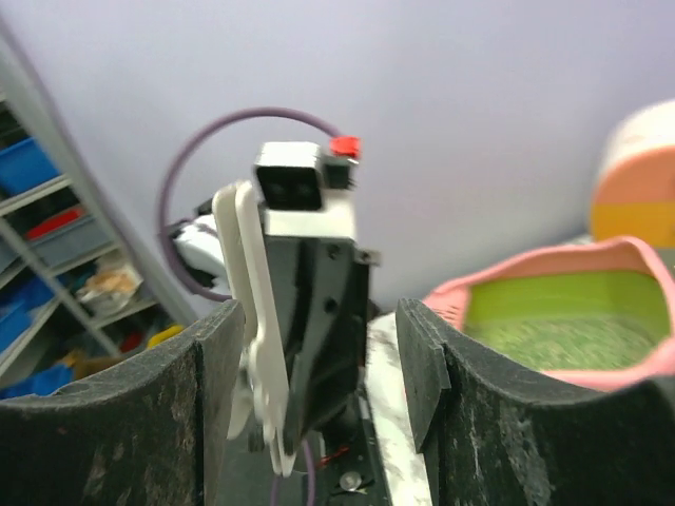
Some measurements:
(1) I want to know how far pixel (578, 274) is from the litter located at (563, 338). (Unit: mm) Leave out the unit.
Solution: 103
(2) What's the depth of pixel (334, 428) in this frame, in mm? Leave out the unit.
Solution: 631
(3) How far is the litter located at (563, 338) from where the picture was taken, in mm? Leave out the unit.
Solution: 643
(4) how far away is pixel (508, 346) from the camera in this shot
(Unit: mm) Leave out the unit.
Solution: 679
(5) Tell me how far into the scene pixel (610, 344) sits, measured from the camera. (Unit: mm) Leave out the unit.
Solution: 604
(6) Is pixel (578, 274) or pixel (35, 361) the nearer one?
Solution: pixel (578, 274)
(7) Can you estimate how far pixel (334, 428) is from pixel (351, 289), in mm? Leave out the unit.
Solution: 443
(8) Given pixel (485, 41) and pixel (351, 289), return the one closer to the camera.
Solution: pixel (351, 289)
